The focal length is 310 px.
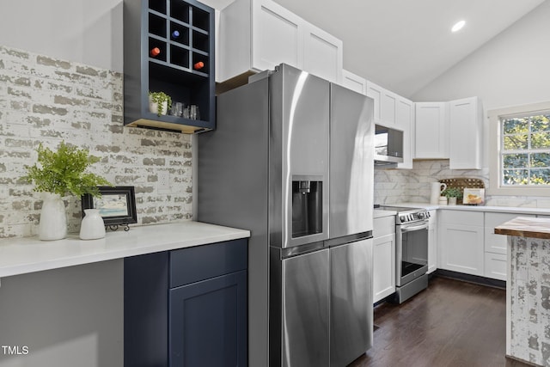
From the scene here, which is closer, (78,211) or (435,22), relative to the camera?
(78,211)

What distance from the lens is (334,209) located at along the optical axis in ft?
6.43

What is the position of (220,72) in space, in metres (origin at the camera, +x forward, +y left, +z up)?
(2.13, 0.38, 0.77)

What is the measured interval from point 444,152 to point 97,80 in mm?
4249

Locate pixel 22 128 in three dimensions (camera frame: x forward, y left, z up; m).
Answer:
(1.59, 1.31, 0.29)

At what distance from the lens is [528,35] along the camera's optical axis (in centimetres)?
402

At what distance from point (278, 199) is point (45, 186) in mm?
1148

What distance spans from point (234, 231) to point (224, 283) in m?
0.29

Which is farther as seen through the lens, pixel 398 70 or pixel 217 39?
pixel 398 70

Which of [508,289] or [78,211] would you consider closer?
[78,211]

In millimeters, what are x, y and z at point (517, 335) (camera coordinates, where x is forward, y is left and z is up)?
(2154, -1705, -1068)

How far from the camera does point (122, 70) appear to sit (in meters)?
1.92

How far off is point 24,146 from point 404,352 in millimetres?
2763

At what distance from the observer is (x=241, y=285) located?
177 cm

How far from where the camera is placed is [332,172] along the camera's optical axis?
194 centimetres

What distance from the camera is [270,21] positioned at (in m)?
2.03

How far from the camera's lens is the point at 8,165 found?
155 centimetres

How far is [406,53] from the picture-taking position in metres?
3.90

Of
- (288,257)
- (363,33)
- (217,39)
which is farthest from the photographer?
(363,33)

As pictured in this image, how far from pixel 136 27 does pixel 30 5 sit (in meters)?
0.51

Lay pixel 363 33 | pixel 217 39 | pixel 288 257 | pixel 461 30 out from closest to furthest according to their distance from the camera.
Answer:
pixel 288 257
pixel 217 39
pixel 363 33
pixel 461 30

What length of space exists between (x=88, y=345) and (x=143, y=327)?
36cm

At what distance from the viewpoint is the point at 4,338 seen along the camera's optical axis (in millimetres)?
1482
